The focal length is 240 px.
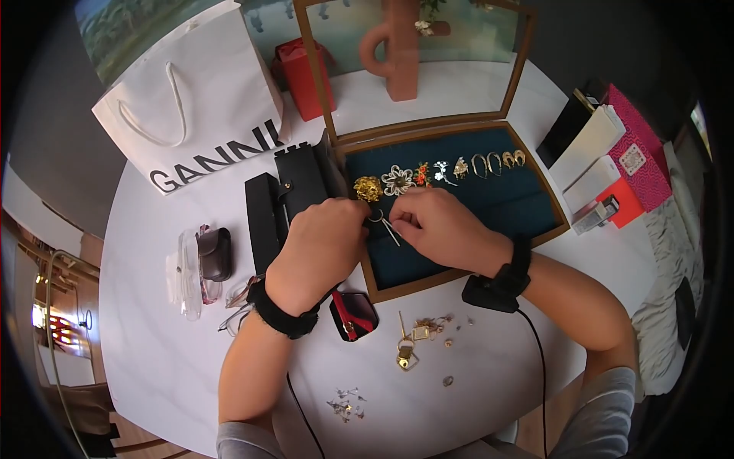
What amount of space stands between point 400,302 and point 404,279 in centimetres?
3.6

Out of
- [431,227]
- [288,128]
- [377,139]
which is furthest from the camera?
[288,128]

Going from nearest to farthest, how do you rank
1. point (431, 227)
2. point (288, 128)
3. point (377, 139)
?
point (431, 227)
point (377, 139)
point (288, 128)

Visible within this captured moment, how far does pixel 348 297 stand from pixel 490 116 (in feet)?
1.368

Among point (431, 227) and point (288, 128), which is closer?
point (431, 227)

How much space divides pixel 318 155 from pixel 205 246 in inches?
9.44

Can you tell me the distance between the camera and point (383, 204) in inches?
13.19

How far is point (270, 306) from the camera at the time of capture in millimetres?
182

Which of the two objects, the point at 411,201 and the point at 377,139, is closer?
the point at 411,201

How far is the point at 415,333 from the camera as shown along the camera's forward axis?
28.0 cm

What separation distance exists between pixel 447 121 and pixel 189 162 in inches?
19.08

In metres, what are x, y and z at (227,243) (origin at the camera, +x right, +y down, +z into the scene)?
(-0.213, 0.027, 0.332)

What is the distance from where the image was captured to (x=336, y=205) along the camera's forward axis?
0.231m

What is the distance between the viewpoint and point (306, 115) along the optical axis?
445 millimetres

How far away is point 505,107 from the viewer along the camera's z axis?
35.5 cm

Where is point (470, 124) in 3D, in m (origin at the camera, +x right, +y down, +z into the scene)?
(0.205, -0.190, 0.375)

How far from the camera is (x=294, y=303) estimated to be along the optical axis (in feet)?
0.588

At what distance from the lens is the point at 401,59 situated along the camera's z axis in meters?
0.368

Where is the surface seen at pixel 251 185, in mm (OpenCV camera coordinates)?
(-184, -70, 361)

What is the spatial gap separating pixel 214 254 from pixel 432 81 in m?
0.581

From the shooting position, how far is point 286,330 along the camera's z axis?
7.22 inches

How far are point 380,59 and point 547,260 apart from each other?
43.1 cm
